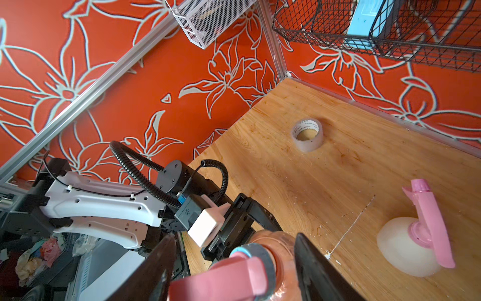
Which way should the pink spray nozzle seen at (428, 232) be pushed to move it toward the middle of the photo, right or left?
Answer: Left.
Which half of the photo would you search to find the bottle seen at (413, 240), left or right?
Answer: Right.
